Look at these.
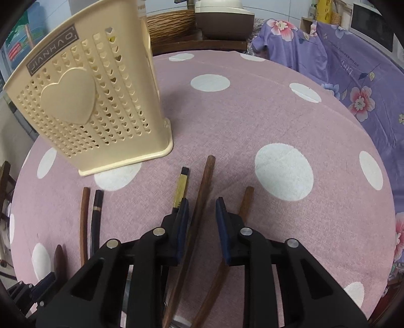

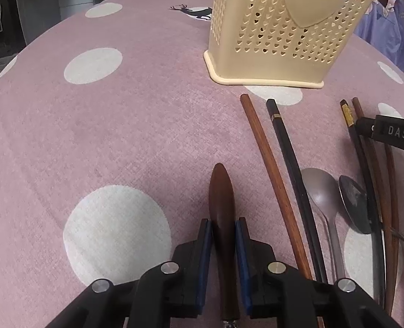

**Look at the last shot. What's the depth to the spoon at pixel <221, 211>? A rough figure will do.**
The camera is separated from the spoon at pixel <221, 211> by 123 millimeters.

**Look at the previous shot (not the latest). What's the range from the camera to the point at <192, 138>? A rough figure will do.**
The distance from the camera to the point at <192, 138> is 173 millimeters.

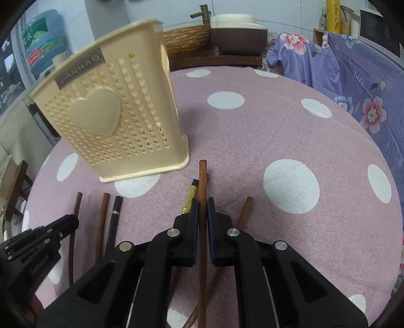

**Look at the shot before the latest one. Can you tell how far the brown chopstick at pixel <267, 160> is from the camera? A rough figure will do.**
Seen from the camera, the brown chopstick at pixel <267, 160> lies at a depth of 155 millimeters.

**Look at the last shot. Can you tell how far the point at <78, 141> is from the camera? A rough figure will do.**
From where the picture was taken, the point at <78, 141> is about 126 millimeters away.

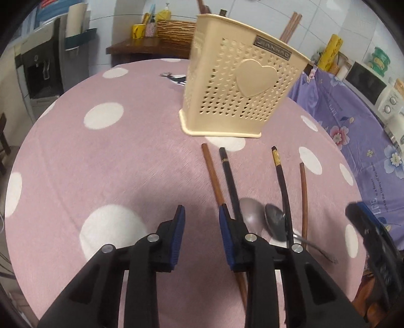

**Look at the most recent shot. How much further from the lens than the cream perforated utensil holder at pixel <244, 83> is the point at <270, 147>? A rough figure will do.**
The depth of the point at <270, 147> exceeds that of the cream perforated utensil holder at pixel <244, 83> by 85 millimeters.

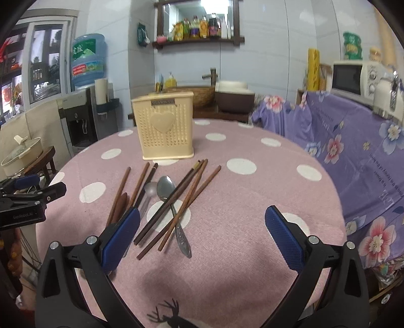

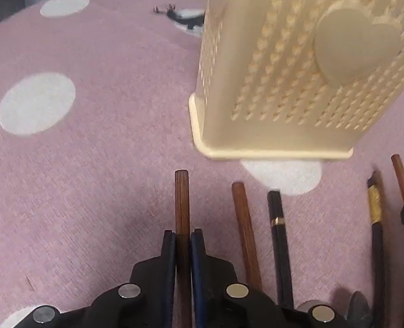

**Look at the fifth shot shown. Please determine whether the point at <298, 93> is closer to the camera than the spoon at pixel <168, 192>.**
no

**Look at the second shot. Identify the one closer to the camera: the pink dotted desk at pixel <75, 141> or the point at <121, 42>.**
Between the pink dotted desk at pixel <75, 141> and the point at <121, 42>, the one closer to the camera is the pink dotted desk at pixel <75, 141>.

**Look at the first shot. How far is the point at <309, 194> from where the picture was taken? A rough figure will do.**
The point at <309, 194> appears at a camera distance of 125 millimeters.

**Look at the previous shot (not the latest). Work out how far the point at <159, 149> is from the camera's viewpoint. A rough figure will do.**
Measured from the camera, the point at <159, 149> is 369 millimeters away.

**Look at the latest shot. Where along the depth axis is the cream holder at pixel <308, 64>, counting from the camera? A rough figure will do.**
The distance between the lens and the cream holder at pixel <308, 64> is 123 millimeters.

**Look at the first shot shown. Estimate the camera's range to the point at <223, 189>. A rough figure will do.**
The camera's distance to the point at <223, 189> comes out to 137 millimeters.

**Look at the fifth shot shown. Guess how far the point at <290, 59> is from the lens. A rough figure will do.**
The depth of the point at <290, 59> is 926 millimeters.

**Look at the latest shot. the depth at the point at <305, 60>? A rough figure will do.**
The point at <305, 60> has a depth from the camera of 123 millimeters.

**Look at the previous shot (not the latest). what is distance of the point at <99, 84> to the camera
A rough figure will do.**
Seen from the camera, the point at <99, 84> lies at a depth of 702 millimeters.

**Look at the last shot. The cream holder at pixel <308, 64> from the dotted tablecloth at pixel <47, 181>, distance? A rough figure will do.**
In the real scene, the cream holder at pixel <308, 64> and the dotted tablecloth at pixel <47, 181> are separated by 160 millimeters, point to point.

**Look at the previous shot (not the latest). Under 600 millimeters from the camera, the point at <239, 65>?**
no

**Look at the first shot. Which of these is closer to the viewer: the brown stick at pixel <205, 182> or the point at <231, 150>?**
Looking at the brown stick at pixel <205, 182> and the point at <231, 150>, what sits nearer the lens is the brown stick at pixel <205, 182>.

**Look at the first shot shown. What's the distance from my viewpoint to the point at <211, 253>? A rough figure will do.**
The scene depth at the point at <211, 253> is 106 millimeters.

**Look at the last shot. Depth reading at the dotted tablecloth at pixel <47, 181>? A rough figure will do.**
Measured from the camera, the dotted tablecloth at pixel <47, 181> is 150 millimeters away.

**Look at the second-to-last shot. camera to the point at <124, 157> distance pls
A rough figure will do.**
The point at <124, 157> is at a depth of 395 millimeters.

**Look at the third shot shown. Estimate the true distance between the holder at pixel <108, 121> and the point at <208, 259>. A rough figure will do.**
A straight line from the holder at pixel <108, 121> to the point at <208, 259> would be 147 millimeters long.

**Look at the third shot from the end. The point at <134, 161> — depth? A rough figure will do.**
The point at <134, 161> has a depth from the camera of 162 millimeters.

